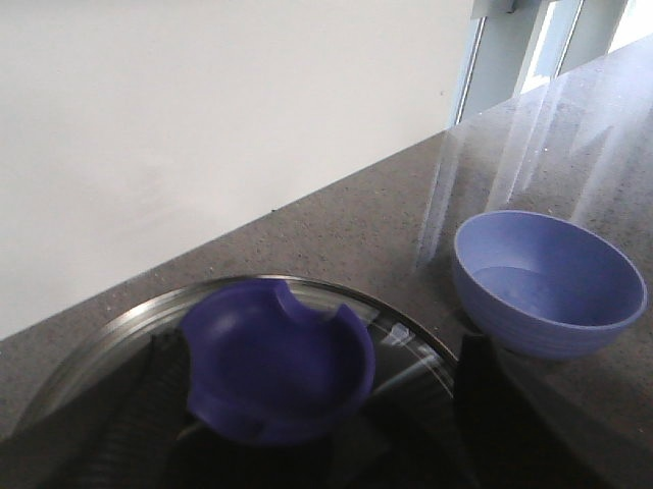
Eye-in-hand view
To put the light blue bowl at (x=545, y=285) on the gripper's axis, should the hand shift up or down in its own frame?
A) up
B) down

B

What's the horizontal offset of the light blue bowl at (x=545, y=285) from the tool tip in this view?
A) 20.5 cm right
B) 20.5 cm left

A

